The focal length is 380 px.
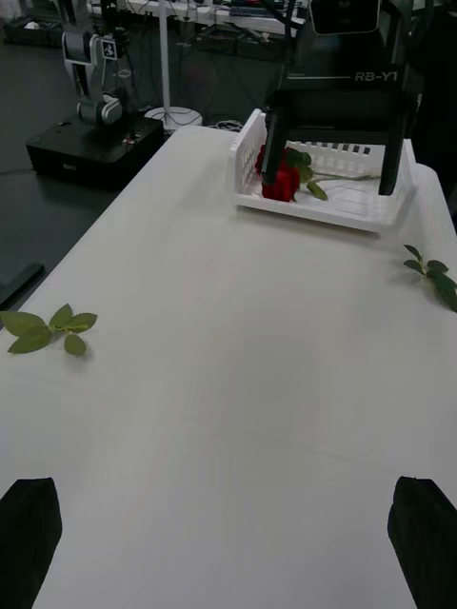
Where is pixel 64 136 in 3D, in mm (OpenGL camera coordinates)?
(-973, 1012, -2222)

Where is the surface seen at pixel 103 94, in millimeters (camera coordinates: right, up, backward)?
(-741, 1267, -2226)

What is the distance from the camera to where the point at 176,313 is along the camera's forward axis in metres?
0.586

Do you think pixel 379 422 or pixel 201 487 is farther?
pixel 379 422

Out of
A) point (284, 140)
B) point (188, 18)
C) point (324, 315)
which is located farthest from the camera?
point (188, 18)

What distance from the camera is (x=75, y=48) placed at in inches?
76.54

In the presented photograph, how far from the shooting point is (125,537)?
0.376m

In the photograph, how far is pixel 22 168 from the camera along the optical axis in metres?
2.311

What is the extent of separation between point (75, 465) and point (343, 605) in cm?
30.8

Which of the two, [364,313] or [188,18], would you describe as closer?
[364,313]

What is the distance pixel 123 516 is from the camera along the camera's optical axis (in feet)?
1.275

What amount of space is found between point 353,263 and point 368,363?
0.227m

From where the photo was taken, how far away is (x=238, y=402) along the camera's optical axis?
0.486 meters

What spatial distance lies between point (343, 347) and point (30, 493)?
516mm

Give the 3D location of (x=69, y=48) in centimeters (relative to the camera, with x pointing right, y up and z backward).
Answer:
(-83.0, 136.6, -195.8)

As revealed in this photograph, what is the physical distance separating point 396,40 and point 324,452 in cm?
41.5

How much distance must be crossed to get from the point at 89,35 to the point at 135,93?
143.0cm

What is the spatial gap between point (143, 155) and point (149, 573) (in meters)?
2.338

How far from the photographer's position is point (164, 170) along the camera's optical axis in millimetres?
896

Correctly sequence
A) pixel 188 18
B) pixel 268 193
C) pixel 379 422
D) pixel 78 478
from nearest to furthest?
1. pixel 78 478
2. pixel 379 422
3. pixel 268 193
4. pixel 188 18

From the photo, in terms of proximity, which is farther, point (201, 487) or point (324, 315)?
point (324, 315)

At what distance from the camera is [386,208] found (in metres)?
0.806

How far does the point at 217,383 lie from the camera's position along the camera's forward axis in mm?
504
